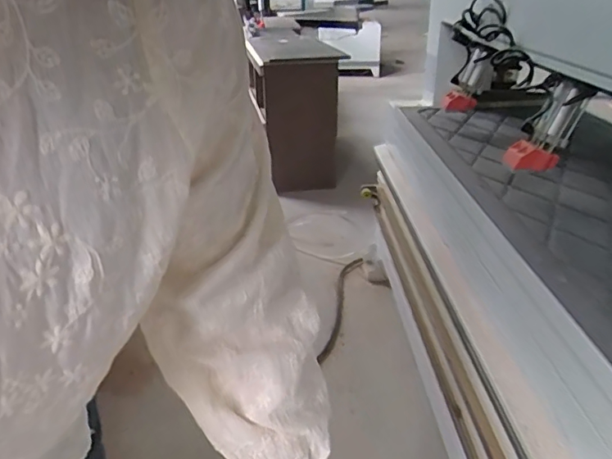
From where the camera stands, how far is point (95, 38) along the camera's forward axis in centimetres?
18.7

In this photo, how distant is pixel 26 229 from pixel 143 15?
9.4 centimetres

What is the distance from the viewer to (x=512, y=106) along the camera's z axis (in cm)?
163.0

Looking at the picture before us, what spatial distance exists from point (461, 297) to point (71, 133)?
99.0 cm

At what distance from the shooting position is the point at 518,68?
1.81m

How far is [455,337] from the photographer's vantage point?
108.3cm

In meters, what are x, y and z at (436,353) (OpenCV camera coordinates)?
(0.322, 0.307, 1.260)

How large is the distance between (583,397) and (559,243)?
32.9 centimetres

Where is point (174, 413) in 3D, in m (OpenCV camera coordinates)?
(-0.371, 0.517, 1.431)

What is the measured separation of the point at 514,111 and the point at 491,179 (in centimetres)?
57.1

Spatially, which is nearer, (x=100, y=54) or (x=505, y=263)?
(x=100, y=54)

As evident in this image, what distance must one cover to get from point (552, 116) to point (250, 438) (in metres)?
0.90

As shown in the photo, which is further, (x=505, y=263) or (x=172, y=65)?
(x=505, y=263)

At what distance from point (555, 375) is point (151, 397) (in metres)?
1.10

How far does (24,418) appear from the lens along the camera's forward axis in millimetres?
239

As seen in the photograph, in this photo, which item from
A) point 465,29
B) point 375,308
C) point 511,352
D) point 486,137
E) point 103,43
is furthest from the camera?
point 375,308

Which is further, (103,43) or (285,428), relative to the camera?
(285,428)

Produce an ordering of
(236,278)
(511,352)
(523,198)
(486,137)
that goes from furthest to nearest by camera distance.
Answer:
(486,137) > (523,198) > (511,352) > (236,278)

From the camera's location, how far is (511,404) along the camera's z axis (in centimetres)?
81.6

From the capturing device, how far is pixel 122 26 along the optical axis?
19.0cm

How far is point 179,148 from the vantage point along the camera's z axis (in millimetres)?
218

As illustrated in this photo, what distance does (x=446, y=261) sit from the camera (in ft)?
3.98

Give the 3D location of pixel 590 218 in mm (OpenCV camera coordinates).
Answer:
(553, -21, 991)
